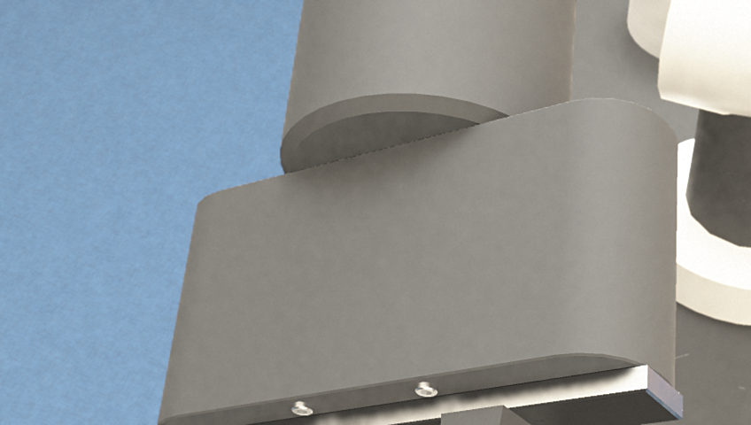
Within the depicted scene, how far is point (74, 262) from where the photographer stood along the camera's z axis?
7.342 feet

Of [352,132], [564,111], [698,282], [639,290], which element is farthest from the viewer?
[698,282]

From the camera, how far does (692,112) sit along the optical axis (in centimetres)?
101.6

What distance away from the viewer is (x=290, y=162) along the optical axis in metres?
0.393

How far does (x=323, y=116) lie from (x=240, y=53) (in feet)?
7.399

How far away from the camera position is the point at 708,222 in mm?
875

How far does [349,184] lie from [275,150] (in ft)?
6.709

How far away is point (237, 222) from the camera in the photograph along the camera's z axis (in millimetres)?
399

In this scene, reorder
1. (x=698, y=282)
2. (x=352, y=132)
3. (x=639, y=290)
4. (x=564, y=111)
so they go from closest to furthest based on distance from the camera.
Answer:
(x=639, y=290) → (x=564, y=111) → (x=352, y=132) → (x=698, y=282)

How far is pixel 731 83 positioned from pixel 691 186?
4.17 inches

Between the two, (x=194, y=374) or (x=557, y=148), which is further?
(x=194, y=374)

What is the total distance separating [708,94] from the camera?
2.645 feet

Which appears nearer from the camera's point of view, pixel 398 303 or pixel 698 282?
pixel 398 303

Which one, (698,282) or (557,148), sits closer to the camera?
(557,148)

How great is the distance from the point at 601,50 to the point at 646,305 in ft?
2.465

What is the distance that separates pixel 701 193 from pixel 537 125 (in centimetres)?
53.5

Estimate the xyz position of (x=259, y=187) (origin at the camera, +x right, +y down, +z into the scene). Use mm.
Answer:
(-29, -6, 401)

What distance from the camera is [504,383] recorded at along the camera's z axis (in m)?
0.341

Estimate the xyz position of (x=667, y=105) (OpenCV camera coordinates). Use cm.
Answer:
(18.9, -6.9, 102.1)

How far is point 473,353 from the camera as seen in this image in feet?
1.107

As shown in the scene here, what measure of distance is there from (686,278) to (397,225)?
52.9 cm

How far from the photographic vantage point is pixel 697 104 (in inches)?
32.52

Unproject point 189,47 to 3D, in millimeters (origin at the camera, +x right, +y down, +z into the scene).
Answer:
(-308, -274, 2620)
